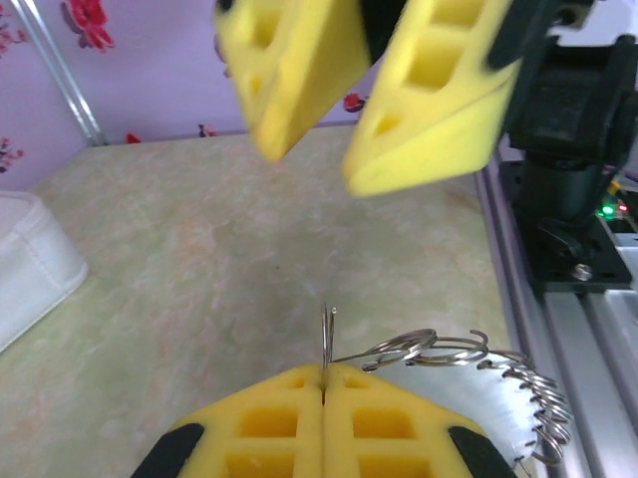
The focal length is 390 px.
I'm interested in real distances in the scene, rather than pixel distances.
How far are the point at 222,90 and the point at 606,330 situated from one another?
0.660 m

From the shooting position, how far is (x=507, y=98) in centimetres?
8.1

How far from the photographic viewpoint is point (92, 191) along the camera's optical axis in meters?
0.601

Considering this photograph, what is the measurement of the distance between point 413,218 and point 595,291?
172mm

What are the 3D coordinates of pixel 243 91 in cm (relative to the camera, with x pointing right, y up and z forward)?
(-1.9, 3.7, 9.8)

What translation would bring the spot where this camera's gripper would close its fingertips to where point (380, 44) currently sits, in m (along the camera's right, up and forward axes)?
(0.021, 0.100, 0.045)

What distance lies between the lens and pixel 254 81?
3.78 inches

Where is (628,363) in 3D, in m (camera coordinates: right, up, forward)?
(0.199, -0.081, 0.250)

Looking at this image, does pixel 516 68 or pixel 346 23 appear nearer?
pixel 516 68

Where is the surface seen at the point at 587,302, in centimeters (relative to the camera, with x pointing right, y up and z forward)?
(20.4, -4.8, 29.5)

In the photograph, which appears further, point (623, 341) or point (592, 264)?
point (592, 264)

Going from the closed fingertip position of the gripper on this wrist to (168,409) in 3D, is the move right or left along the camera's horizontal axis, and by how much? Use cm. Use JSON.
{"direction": "left", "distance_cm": 10.9}

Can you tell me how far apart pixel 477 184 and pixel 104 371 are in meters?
0.412

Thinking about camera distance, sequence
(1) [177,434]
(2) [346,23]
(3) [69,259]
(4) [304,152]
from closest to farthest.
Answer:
(1) [177,434] < (2) [346,23] < (3) [69,259] < (4) [304,152]

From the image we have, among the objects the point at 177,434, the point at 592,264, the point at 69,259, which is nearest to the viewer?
the point at 177,434

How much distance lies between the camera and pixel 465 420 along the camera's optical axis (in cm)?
6.6

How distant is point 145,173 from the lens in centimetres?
62.0

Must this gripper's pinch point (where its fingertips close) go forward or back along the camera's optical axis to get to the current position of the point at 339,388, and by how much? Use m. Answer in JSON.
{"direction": "back", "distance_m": 0.019}

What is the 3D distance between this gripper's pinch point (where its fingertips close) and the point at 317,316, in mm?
234

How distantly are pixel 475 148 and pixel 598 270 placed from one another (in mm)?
282

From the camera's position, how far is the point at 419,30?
0.262 feet

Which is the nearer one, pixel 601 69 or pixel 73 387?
pixel 601 69

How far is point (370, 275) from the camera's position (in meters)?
0.355

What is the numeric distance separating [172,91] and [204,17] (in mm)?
151

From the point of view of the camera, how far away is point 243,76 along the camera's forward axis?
9.7 cm

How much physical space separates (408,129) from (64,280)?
42.6 centimetres

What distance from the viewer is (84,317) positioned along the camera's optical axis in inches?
14.74
